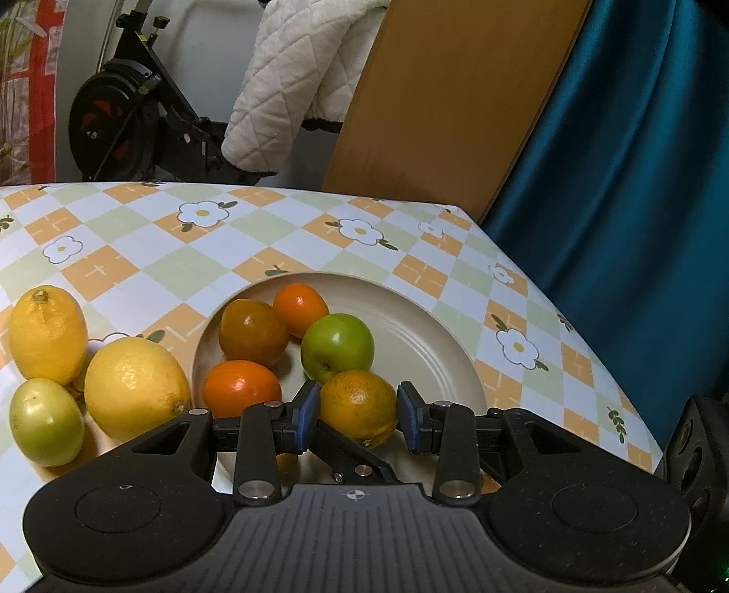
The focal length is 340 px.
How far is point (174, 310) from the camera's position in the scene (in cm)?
22.7

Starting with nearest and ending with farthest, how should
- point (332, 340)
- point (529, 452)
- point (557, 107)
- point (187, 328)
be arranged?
point (529, 452) → point (332, 340) → point (187, 328) → point (557, 107)

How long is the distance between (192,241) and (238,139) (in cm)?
49.5

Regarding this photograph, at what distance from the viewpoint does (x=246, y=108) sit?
619 millimetres

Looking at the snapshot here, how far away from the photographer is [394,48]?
43.5 centimetres

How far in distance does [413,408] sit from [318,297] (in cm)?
12.7

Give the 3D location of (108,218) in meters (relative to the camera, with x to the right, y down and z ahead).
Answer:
(-0.252, -0.092, 0.270)

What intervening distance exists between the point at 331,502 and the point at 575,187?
617mm

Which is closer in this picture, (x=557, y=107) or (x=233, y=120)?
(x=557, y=107)

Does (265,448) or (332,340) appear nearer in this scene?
(265,448)

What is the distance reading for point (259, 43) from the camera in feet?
1.89

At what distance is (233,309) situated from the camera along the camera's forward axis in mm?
192

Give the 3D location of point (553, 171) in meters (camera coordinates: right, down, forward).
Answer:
(0.351, -0.246, 0.497)

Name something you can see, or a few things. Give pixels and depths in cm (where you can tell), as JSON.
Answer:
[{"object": "pale green fruit", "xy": [46, 421]}, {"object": "green apple", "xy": [338, 346], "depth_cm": 19.3}, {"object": "mottled yellow-orange fruit", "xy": [359, 405], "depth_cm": 15.3}]

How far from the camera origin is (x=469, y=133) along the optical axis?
515 millimetres

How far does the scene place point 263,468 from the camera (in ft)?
0.23

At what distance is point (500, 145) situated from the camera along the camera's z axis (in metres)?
0.52

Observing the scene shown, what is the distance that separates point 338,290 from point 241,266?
0.299ft
